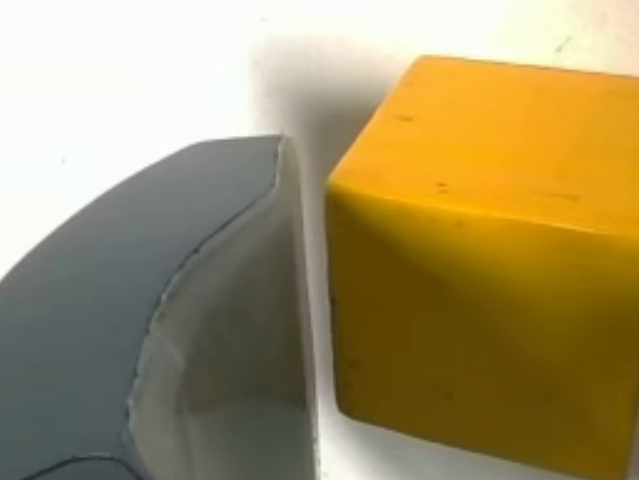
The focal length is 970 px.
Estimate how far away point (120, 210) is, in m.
0.11
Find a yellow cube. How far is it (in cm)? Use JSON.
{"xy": [501, 202], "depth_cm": 11.2}
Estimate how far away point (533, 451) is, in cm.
12.3
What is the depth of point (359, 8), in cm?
14.9
